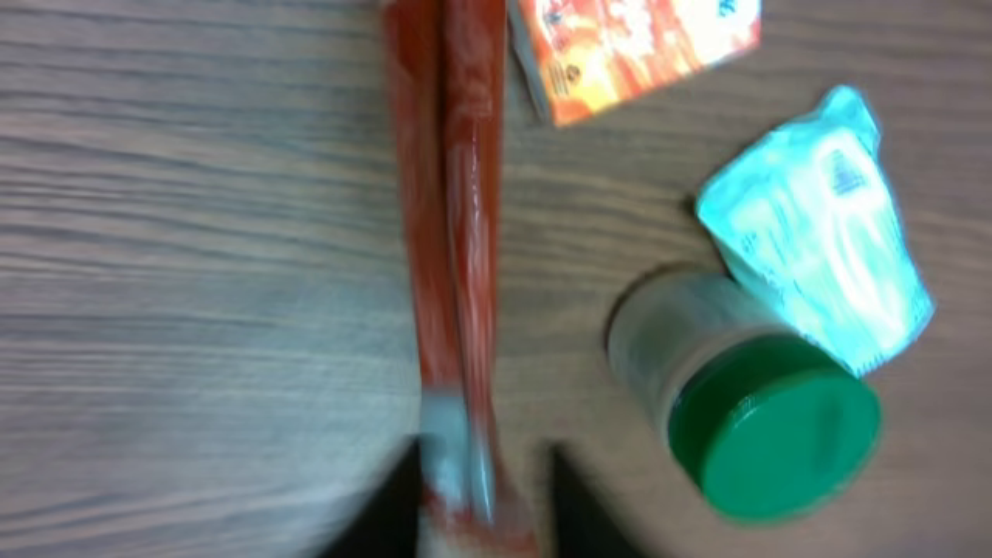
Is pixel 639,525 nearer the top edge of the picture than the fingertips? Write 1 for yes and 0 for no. 0.
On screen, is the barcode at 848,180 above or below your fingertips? Above.
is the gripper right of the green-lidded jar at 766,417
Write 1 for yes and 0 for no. 0
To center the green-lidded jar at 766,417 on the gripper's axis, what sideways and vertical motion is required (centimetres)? Right: 8.6 cm and down: 3.4 cm.
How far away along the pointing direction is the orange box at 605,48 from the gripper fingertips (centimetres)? 9.9 cm.
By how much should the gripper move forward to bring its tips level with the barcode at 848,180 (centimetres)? 12.8 cm.
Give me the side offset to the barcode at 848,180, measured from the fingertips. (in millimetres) Right: 143 mm.
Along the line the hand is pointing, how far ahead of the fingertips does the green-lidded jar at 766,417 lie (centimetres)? 5.3 cm.
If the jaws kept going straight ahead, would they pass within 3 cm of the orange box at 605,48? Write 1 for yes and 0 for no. 0
